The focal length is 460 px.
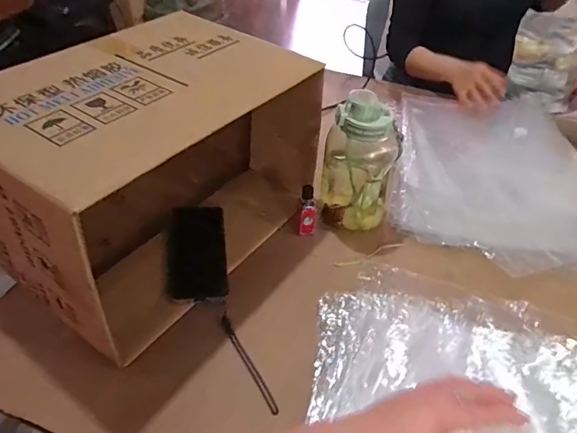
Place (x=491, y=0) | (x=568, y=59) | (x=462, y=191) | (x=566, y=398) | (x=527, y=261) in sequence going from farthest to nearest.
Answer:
(x=568, y=59), (x=491, y=0), (x=462, y=191), (x=527, y=261), (x=566, y=398)

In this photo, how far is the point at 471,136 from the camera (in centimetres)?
93.8

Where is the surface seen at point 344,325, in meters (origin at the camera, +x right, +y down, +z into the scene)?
(0.073, 0.140, 0.585)

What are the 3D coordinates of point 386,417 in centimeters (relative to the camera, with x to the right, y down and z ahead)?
(8.0, 16.3, 37.1)

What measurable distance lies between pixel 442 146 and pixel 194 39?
1.652 feet

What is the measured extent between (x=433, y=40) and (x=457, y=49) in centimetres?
7.2

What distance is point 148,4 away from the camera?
2625 millimetres

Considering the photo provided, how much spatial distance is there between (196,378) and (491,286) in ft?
1.360

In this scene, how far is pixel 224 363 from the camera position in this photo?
0.567 metres

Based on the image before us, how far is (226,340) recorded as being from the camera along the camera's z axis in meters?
0.577

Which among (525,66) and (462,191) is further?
(525,66)

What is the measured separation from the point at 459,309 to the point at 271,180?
360mm

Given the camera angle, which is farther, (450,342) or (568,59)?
(568,59)

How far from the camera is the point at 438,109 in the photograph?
1017mm

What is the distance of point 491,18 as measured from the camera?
3.634 feet

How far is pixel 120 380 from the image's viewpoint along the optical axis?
0.530 m

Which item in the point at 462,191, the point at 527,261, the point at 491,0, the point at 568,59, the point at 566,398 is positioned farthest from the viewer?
the point at 568,59

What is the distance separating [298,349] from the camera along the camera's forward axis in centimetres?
62.3

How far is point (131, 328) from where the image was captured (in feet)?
2.044

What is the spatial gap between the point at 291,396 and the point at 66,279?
31.0cm

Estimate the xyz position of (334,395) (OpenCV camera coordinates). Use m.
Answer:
(0.054, 0.206, 0.530)

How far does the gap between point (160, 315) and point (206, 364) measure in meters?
0.132

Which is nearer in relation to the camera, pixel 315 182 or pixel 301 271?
pixel 301 271
